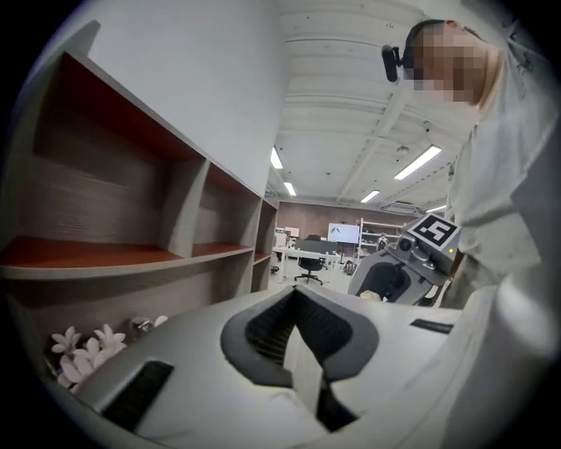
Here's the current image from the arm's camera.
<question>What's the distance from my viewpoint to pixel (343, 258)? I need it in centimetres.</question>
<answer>The depth is 455.4 centimetres.</answer>
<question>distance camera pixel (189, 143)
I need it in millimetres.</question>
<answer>186 millimetres, roughly.</answer>
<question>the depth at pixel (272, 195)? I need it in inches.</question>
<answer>202.9 inches.</answer>
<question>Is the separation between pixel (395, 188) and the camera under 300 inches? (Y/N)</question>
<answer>Y</answer>
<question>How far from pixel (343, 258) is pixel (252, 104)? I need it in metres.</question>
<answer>That's roughly 4.988 metres.</answer>
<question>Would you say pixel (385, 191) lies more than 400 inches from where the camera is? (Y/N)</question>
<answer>N</answer>
